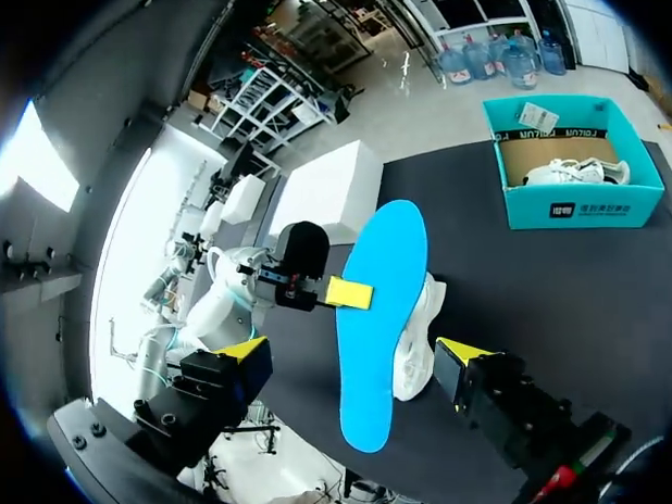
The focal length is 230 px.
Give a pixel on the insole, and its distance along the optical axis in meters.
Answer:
(382, 305), 0.192 meters

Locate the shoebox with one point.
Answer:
[583, 198]

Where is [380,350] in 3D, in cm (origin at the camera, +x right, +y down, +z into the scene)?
(3.7, 8.5, 18.1)

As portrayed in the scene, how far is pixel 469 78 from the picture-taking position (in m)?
1.601

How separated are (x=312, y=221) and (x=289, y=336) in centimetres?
42.3

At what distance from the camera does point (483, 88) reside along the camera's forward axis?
56.83 inches

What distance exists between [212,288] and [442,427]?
21.41 inches

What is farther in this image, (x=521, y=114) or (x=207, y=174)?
(x=207, y=174)

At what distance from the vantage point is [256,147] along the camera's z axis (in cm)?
451.5

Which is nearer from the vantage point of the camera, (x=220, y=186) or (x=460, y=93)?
(x=460, y=93)

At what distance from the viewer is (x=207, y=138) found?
389.4 centimetres

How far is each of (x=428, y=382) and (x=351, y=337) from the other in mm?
341

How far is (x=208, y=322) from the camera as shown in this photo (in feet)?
1.050

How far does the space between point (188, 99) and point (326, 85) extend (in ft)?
9.700

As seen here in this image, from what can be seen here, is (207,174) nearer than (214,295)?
No

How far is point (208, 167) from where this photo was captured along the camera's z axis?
12.987 feet

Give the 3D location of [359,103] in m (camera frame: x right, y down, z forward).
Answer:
(0.299, -2.176, 2.827)

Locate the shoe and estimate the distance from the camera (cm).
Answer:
[418,328], 39.4 cm

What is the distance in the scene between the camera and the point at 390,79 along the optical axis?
2584 mm

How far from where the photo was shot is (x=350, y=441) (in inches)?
7.07
